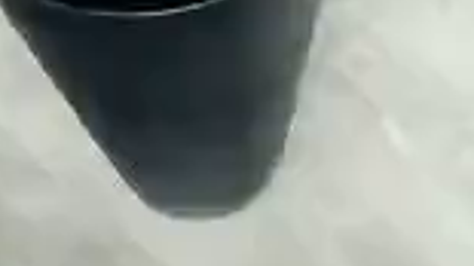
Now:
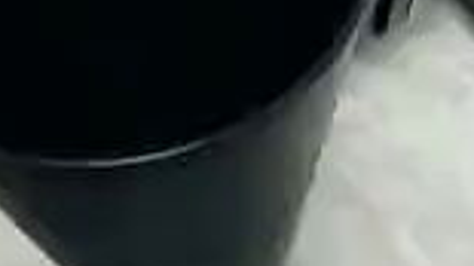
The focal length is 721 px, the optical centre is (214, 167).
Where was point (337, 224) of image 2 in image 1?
[332, 112]
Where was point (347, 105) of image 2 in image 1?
[343, 4]
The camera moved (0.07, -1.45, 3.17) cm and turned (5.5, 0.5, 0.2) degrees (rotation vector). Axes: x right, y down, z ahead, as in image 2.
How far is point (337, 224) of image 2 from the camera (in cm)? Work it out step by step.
Match in image 1: (332, 112)
Lens distortion: small
With the camera's turn undone = (332, 112) rotated by (-5.5, -0.5, -0.2) degrees = (325, 181)
Disparity in y = 181 − 224 = -43 px
Pixels from centre = 181 − 167 = 14 px
Depth = (focal length × move down − pixels from centre × move ahead) ÷ disparity = (721 × (-1.45) − 14 × 3.17) ÷ (-43) = (-1045.45 − 44.38) ÷ (-43) = -1089.83 ÷ (-43) = 25.3 cm
